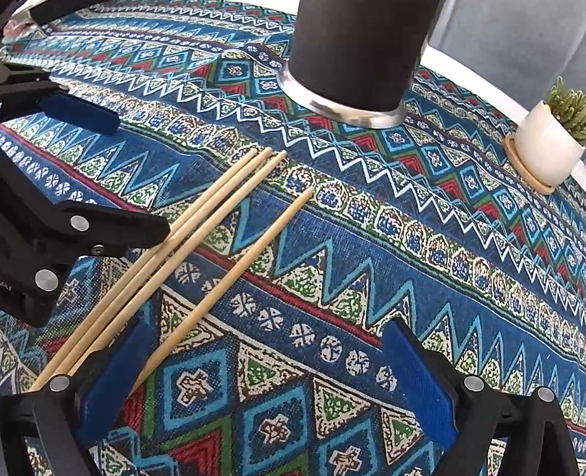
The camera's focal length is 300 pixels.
* **closest to lens, the spot at pixel 434,269 or the spot at pixel 313,90:** spot at pixel 434,269
* **the spot at pixel 330,438 depth from viewpoint (centimetres):** 10.2
* **depth order the spot at pixel 109,44 vs the spot at pixel 77,362 - farther:** spot at pixel 109,44
* **distance camera to the spot at pixel 235,458 (centimetres):** 9.1
* **depth to the spot at pixel 365,326 (centimetres):** 13.1
* **straight-line distance the spot at pixel 365,326 to the spot at pixel 77,362 (centimetres):** 13.1
